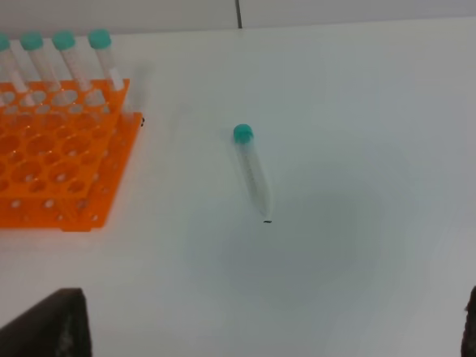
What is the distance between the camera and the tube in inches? approx. 20.0 in
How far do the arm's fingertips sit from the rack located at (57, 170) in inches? approx. 15.2 in
